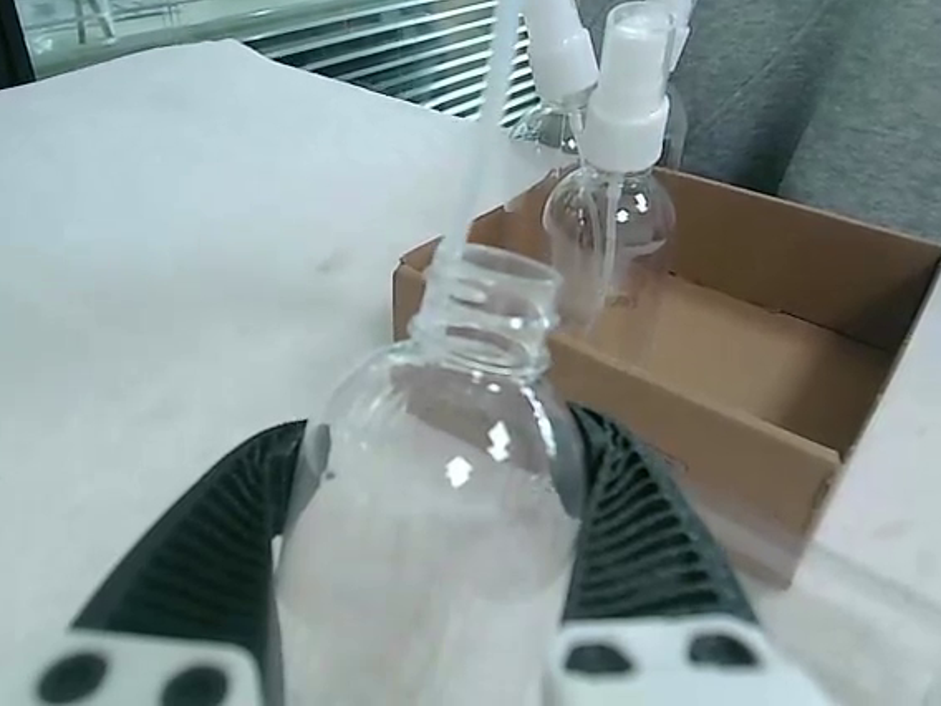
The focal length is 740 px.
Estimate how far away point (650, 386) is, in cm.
21.7
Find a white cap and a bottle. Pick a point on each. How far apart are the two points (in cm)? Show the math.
White cap: at (562, 55), depth ≈ 25.7 cm
Bottle: at (610, 212), depth ≈ 22.4 cm
Offset across the image ≈ 5.9 cm
Depth offset = 25.7 − 22.4 = 3.3 cm
Total distance = √(offset across the image² + depth offset²) = √(5.9² + 3.3²) = 6.8 cm
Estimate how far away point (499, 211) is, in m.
0.312
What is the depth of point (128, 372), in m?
0.294
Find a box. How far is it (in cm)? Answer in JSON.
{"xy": [794, 300], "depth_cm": 33.3}
